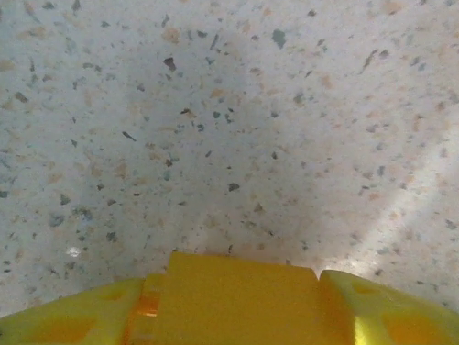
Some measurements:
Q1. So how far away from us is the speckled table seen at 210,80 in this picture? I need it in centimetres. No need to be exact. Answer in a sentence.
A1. The depth is 9 centimeters.

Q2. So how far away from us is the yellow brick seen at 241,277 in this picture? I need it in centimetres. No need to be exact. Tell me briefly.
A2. About 9 centimeters.

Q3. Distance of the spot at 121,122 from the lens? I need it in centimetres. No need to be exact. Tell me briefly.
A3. Around 9 centimeters.

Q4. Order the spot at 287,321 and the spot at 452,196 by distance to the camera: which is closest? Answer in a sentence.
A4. The spot at 287,321 is in front.

